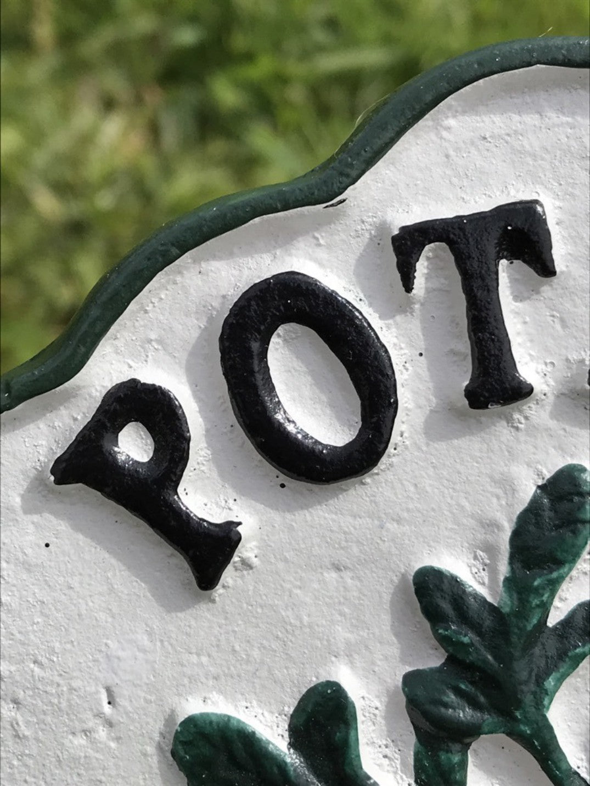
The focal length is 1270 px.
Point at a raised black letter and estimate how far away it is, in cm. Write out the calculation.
Position in the image: (263, 393)
Endpoints: (260, 281), (353, 476)
Size in the image = √((353 - 260)² + (476 - 281)²) = 216 px
Real size ≈ 3.1 cm
Depth = focal length · real size / size in the image = 1270 · 3.1 / 216 = 18.2 cm
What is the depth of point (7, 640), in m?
0.19
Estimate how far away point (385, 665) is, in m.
0.19
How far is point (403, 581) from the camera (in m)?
0.19
